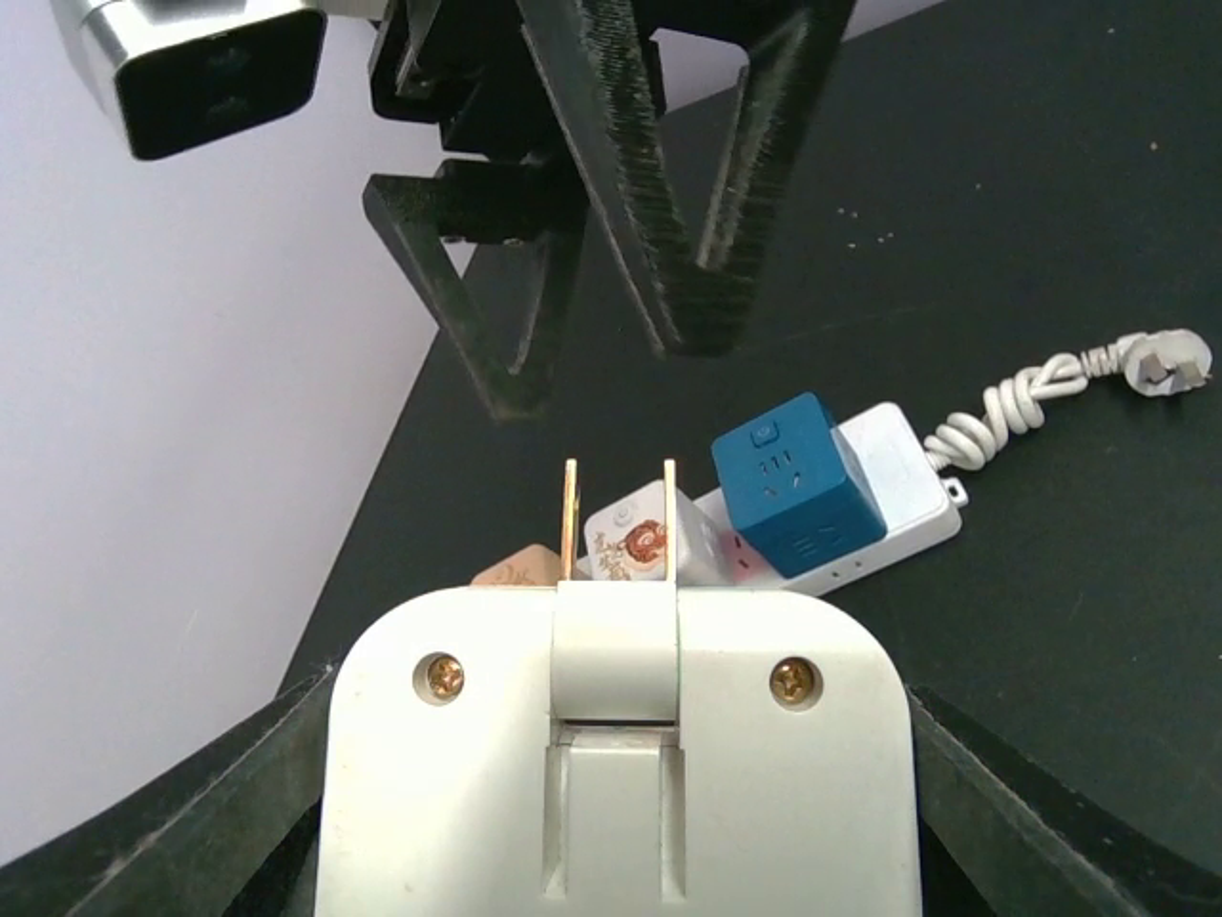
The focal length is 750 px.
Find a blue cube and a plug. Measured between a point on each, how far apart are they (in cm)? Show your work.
Blue cube: pixel (799, 501), depth ≈ 34.1 cm
Plug: pixel (1165, 363), depth ≈ 34.2 cm
Difference across the image ≈ 18.2 cm
Depth difference = 34.2 - 34.1 = 0.1 cm
Total distance = √(difference across the image² + depth difference²) = √(18.2² + 0.1²) = 18.2 cm
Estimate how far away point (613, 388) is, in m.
0.591
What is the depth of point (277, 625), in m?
0.691
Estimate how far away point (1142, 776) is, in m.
0.292
